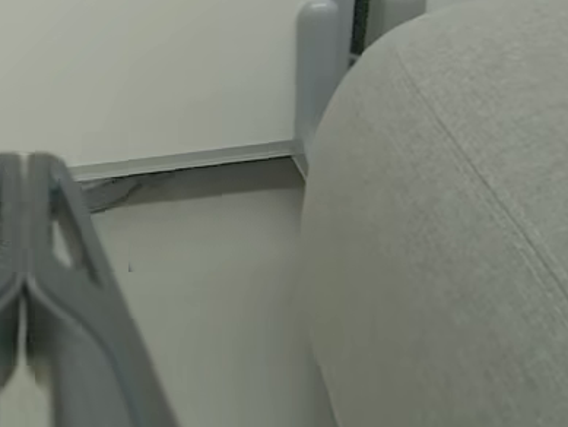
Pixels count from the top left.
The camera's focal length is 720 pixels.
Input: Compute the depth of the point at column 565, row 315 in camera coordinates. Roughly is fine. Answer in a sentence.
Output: Along the camera's viewing axis, the point at column 565, row 315 is 299 mm out.
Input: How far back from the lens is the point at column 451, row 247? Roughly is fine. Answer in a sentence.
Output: The range from the camera to the point at column 451, row 247 is 352 mm.
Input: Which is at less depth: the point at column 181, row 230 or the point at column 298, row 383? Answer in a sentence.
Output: Looking at the point at column 181, row 230 and the point at column 298, row 383, the camera sits closer to the point at column 298, row 383.
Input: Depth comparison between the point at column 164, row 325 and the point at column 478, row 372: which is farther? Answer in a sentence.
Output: Of the point at column 164, row 325 and the point at column 478, row 372, the camera is farther from the point at column 164, row 325.
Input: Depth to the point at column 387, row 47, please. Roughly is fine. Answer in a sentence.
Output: Along the camera's viewing axis, the point at column 387, row 47 is 473 mm out.
